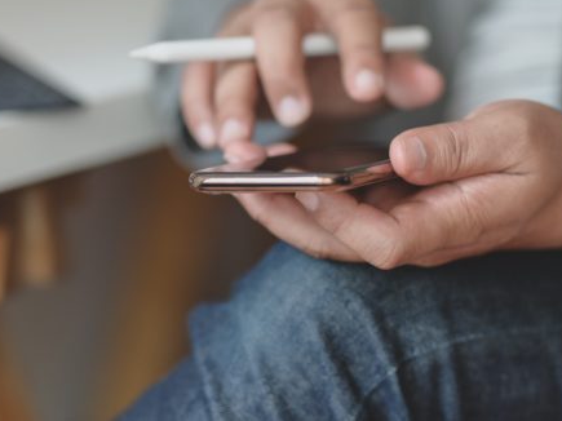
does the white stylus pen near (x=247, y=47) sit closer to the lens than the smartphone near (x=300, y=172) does Nope.
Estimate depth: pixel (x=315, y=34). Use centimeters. 98.5
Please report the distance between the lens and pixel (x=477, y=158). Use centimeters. 77.4
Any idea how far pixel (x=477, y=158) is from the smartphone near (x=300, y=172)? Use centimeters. 10.4
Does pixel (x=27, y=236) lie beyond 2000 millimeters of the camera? Nope.
